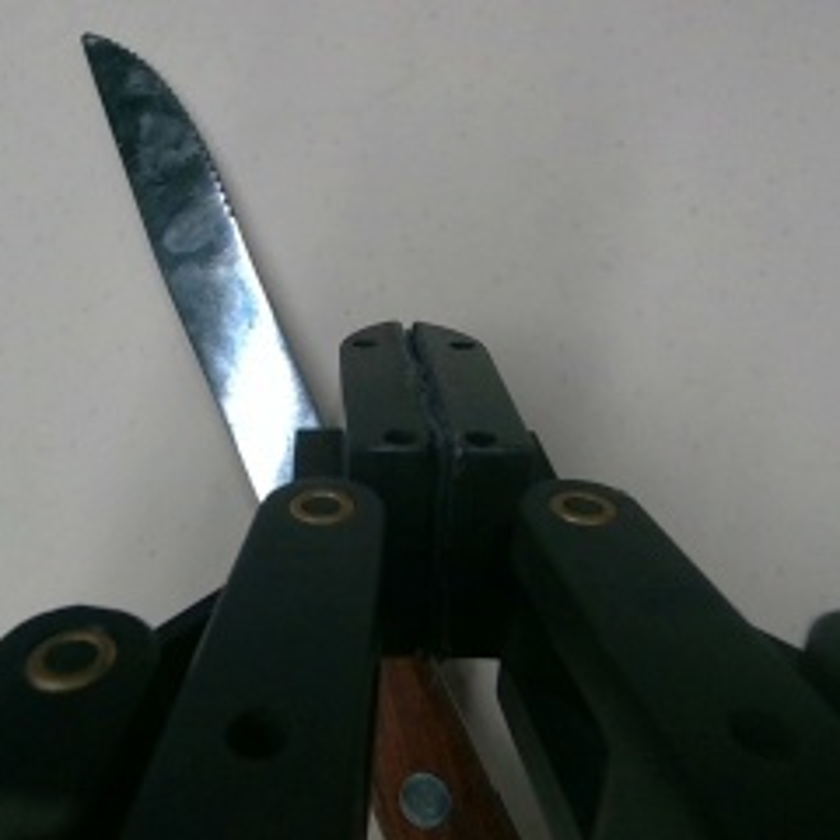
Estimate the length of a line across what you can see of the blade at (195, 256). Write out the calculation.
True size ≈ 1.4 cm
Edge pixels: (163, 270), (241, 238)
Size in pixels = sqrt((241 - 163)^2 + (270 - 238)^2) = 84 px
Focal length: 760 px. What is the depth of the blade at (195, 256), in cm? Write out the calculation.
Distance from the camera = focal length * true size / size in pixels = 760 * 1.4 / 84 = 12.7 cm
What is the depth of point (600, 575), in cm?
6.5
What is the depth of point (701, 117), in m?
0.110
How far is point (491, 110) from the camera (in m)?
0.119
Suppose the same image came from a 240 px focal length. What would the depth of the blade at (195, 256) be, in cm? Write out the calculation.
Distance from the camera = focal length * true size / size in pixels = 240 * 1.4 / 84 = 4.0 cm
